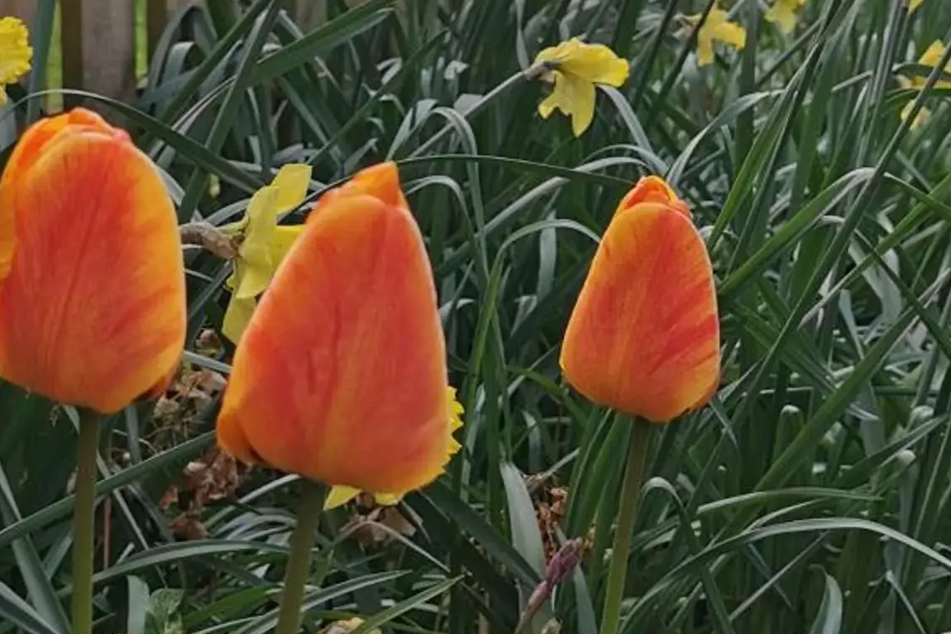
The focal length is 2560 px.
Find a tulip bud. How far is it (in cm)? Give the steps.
Position in the image: (345, 352)
Opposite edges: (330, 485), (378, 164)
Span in the image = sqrt((378 - 330)**2 + (485 - 164)**2) = 325 px
True span ~ 6.8 cm
Depth = focal length * true span / span in the image = 2560 * 6.8 / 325 = 53.6 cm
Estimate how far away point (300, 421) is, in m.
0.537
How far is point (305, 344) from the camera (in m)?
0.534
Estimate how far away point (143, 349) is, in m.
0.546
